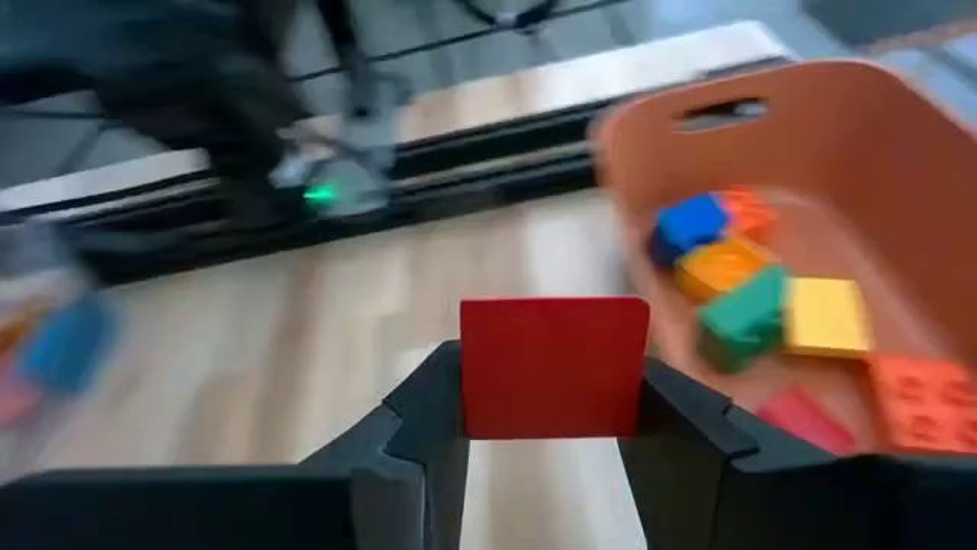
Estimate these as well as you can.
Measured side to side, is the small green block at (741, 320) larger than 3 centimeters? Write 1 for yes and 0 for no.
1
